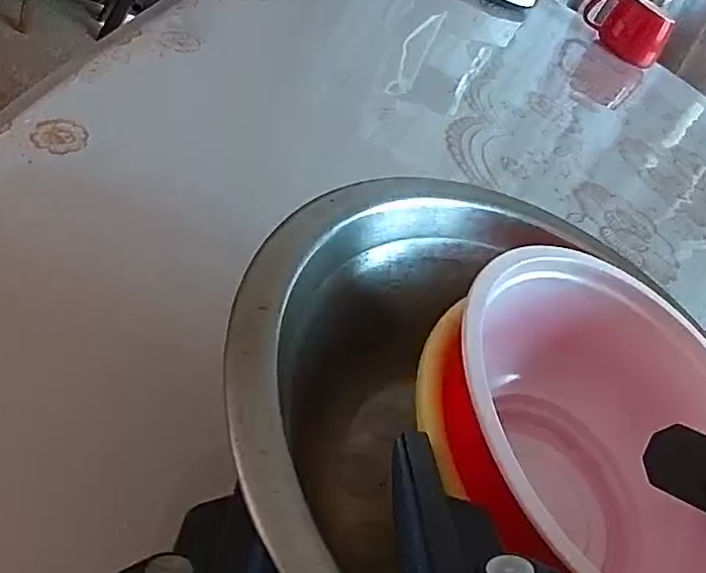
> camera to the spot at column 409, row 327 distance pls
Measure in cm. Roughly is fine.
18 centimeters.
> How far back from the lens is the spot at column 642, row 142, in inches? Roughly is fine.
21 inches.
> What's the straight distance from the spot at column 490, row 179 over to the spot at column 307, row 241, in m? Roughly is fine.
0.23 meters.
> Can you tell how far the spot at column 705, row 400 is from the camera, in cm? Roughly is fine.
17 centimeters.
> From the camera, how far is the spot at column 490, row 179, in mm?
355 millimeters.
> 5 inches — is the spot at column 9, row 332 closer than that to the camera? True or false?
False.
